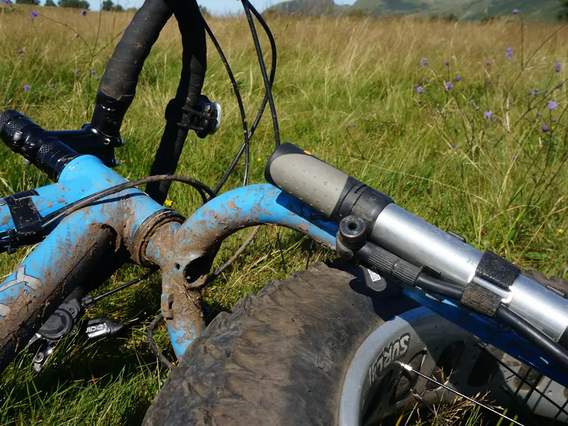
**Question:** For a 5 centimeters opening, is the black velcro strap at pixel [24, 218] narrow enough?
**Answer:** Yes.

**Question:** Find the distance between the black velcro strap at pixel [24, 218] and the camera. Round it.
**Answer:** ~65 centimeters.

